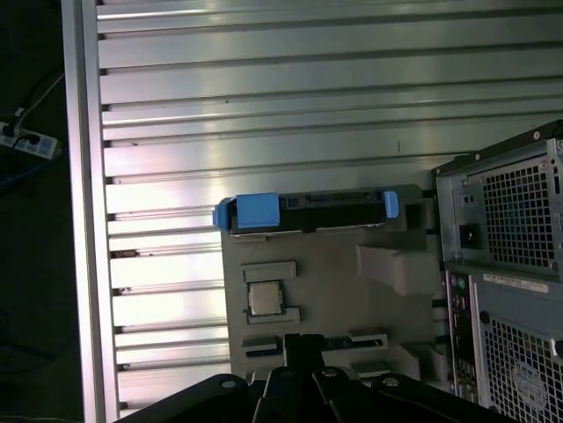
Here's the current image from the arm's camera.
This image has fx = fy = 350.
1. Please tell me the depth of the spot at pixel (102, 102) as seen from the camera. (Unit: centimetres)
Somewhere near 37.9 centimetres.
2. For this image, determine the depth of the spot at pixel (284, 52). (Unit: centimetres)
38.7 centimetres, roughly.
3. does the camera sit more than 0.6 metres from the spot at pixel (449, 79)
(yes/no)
no
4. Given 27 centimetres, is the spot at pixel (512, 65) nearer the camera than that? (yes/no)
no
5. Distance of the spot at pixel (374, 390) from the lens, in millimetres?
That's 104 millimetres.
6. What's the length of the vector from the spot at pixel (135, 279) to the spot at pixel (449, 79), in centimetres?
41.2 centimetres or so.
